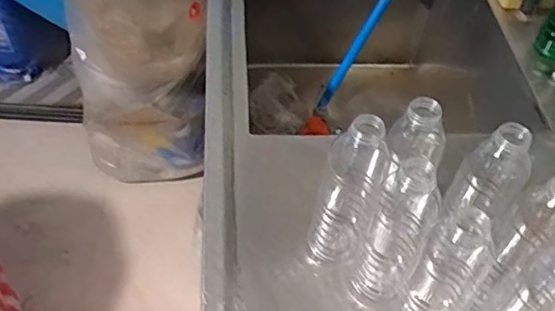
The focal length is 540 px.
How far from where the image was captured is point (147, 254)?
169.4cm

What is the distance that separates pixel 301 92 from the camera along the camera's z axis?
131.0cm

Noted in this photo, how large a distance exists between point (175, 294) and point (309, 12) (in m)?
0.93

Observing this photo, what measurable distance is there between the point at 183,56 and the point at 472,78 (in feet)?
2.12

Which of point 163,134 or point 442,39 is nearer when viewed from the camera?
point 442,39

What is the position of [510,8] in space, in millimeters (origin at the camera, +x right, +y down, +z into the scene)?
(396, -250, 923)

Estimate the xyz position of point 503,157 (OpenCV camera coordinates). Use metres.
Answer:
(0.208, 0.002, 0.500)

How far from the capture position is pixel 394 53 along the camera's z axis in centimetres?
125.0

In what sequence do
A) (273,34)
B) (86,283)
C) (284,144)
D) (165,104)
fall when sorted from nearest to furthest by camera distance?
(284,144)
(273,34)
(165,104)
(86,283)

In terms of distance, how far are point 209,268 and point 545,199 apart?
1.120ft

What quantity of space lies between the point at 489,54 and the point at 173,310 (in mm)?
1109

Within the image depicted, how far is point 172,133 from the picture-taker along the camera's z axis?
148.7 centimetres

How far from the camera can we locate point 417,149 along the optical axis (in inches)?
20.35

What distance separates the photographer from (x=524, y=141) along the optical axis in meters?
0.48

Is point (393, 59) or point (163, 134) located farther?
point (163, 134)

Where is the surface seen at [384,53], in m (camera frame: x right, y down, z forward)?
(0.244, -0.231, 1.235)

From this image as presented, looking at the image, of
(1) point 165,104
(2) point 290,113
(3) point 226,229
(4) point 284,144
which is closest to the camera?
(3) point 226,229

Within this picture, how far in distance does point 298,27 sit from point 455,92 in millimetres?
356

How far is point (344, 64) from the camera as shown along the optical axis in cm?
119.4

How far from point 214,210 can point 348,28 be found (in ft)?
2.38

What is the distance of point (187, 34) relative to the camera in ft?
4.07

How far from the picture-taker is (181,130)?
1472 mm

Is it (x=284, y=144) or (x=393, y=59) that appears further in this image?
(x=393, y=59)
